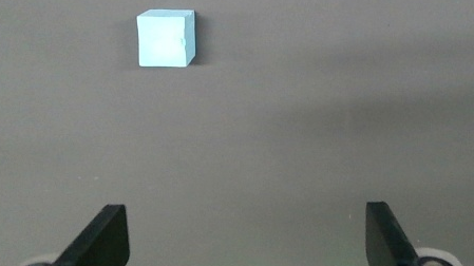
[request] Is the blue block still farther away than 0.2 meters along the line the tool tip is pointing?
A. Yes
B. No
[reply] A
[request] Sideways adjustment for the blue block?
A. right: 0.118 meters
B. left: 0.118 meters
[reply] B
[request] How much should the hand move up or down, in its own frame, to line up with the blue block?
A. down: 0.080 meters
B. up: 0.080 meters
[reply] B
